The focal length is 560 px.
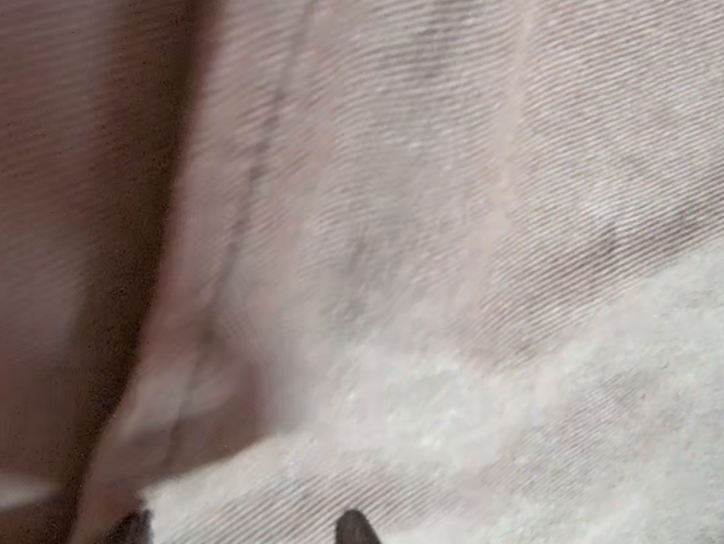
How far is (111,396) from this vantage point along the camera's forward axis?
0.289 feet

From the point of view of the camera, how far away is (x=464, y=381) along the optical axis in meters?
0.127

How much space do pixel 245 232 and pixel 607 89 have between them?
0.081 meters

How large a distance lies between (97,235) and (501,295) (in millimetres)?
81

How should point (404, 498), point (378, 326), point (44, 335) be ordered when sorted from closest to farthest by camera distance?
1. point (44, 335)
2. point (378, 326)
3. point (404, 498)

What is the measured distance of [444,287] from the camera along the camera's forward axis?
0.114 meters

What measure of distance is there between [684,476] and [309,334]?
15.7cm

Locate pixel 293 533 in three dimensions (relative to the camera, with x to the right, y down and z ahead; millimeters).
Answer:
(-15, 49, 118)

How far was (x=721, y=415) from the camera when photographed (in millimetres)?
209

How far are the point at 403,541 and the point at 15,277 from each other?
10.3 centimetres

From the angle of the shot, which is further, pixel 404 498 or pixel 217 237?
pixel 404 498

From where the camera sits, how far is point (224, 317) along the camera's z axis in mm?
91

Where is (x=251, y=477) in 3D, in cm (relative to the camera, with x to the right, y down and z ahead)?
(-2.1, 3.5, 10.6)

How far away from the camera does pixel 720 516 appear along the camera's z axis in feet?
0.772

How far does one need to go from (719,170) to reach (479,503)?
9.4 centimetres

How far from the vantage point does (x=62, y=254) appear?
0.076 m

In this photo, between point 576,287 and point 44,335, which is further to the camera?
point 576,287

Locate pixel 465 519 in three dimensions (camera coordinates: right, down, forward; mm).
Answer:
(22, 54, 147)

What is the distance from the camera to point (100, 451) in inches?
3.39

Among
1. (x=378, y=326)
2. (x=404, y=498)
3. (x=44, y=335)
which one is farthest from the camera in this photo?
(x=404, y=498)

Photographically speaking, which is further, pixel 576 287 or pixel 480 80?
pixel 576 287

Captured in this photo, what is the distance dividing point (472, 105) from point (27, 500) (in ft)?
0.307

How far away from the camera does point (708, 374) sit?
0.631 ft
